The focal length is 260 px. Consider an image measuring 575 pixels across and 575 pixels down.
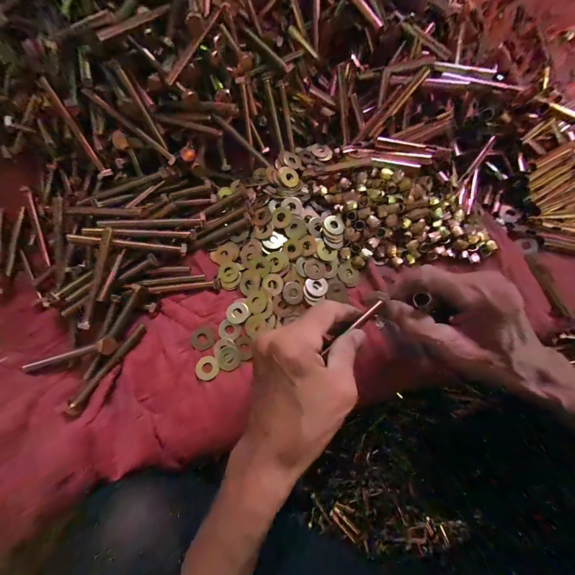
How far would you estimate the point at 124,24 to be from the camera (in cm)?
26.2

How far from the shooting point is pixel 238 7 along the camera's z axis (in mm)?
290

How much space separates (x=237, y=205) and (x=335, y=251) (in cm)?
13.1

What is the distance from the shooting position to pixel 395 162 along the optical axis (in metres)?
0.298

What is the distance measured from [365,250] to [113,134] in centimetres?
31.2

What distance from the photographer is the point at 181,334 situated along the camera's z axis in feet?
0.937

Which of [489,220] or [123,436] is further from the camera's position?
[489,220]

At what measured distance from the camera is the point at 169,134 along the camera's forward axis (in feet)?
0.976

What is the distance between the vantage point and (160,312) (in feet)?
0.939

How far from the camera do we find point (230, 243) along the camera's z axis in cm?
30.2

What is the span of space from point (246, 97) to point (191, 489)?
45.2cm

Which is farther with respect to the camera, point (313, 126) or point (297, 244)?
point (313, 126)

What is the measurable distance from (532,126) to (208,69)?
386mm

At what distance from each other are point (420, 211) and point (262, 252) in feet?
0.627

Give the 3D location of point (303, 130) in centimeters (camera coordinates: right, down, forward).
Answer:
(2.1, -21.0, 34.2)

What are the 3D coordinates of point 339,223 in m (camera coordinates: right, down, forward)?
(0.061, -0.074, 0.298)

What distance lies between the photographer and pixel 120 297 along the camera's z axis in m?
0.269

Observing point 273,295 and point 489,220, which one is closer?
point 273,295

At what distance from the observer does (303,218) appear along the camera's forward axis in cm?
29.9

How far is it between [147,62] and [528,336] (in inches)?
16.82

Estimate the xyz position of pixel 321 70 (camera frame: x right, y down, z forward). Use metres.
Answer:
(0.045, -0.285, 0.336)
